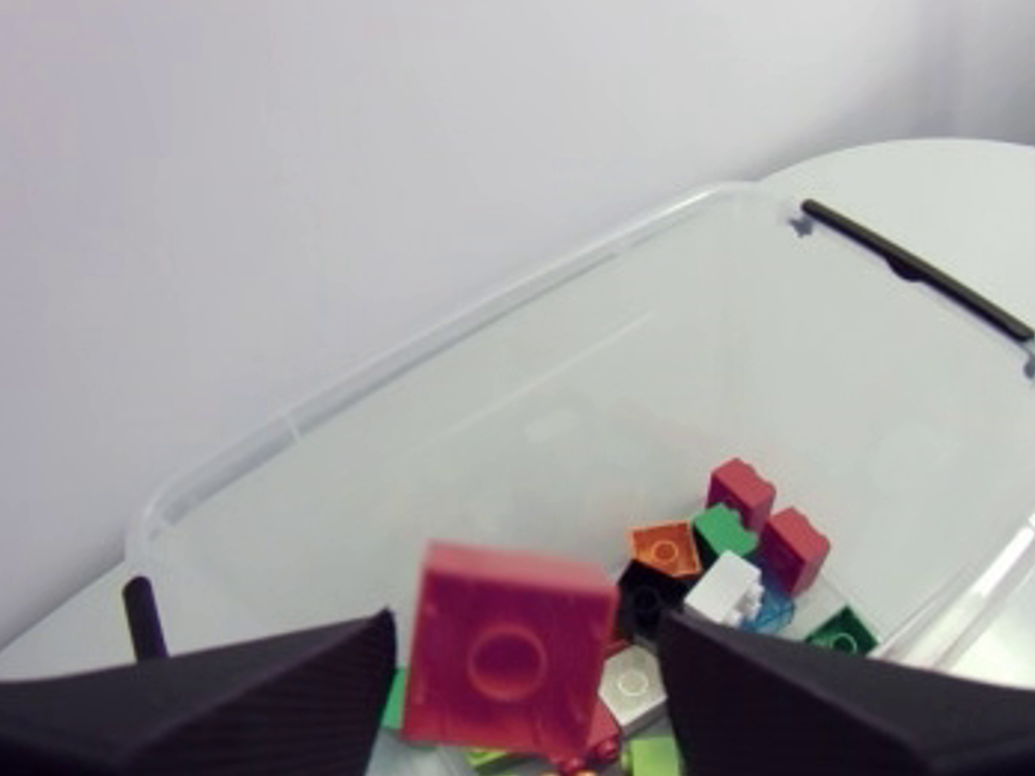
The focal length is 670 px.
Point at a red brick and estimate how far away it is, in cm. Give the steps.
Location: (504, 649)
Edge pixels: (412, 638), (603, 668)
Size in pixels = √((603 - 412)² + (668 - 638)²) = 193 px
True size ≈ 2.9 cm
Distance from the camera = focal length × true size / size in pixels = 670 × 2.9 / 193 = 10.1 cm
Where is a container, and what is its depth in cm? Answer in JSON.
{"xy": [908, 414], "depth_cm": 23.5}
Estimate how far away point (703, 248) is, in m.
0.269
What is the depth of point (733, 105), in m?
0.543
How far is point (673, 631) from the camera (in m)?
0.099
